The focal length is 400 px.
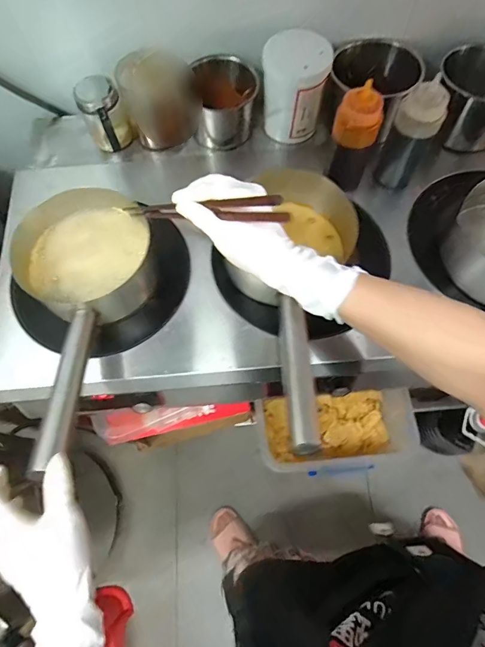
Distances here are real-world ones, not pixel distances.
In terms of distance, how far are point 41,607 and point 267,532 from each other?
3.236 ft

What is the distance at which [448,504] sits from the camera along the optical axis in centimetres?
120.2

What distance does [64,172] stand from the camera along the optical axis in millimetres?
762

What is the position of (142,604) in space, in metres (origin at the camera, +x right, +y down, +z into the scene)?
(-0.284, 0.797, 1.135)

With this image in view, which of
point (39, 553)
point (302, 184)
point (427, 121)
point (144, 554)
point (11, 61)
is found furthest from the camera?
point (144, 554)

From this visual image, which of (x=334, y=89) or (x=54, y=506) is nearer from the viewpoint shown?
(x=54, y=506)

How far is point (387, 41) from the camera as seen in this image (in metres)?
0.67

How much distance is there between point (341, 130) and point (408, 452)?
3.378ft

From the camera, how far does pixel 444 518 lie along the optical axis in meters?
1.19

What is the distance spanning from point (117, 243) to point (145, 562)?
39.13 inches

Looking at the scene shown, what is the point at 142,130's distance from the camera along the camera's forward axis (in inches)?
29.38

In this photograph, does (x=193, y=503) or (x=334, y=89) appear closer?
(x=334, y=89)

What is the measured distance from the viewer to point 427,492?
4.042ft

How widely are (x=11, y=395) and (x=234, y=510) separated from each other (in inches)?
33.01

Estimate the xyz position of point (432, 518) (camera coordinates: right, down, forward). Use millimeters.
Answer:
(571, 588, 1207)

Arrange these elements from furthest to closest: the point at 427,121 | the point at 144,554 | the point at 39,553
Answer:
the point at 144,554 > the point at 427,121 > the point at 39,553

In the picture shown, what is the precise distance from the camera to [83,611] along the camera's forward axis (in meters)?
0.33

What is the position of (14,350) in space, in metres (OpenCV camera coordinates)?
(-0.422, 0.049, 0.742)

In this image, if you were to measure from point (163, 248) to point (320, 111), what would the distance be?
38.0 cm

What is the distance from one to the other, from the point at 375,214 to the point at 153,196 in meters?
0.44

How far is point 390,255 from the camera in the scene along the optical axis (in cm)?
65.0

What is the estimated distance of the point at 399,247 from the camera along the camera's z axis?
0.66 m

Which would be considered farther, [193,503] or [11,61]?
[193,503]
